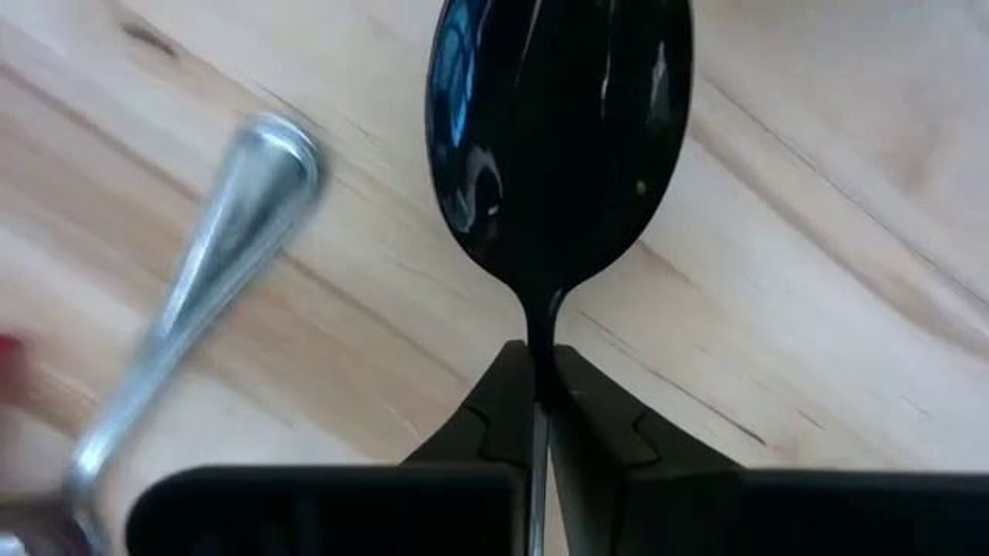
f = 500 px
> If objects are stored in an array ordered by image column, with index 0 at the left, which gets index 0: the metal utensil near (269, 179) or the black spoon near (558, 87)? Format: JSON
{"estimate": "the metal utensil"}
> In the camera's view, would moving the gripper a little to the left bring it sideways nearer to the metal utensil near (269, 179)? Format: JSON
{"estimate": "yes"}
